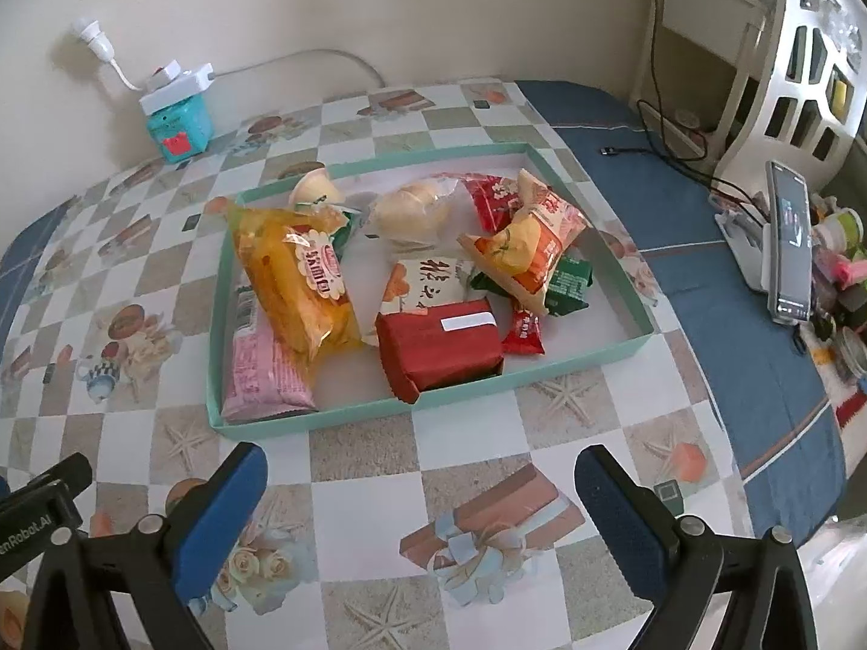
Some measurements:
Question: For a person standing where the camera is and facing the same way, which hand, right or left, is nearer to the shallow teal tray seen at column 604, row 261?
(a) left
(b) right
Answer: (b)

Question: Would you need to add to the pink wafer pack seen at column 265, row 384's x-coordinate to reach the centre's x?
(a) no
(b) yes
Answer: (b)

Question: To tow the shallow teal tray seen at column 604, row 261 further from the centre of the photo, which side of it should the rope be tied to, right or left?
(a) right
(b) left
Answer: (a)

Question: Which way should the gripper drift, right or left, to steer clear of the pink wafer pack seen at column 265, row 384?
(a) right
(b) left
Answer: (a)

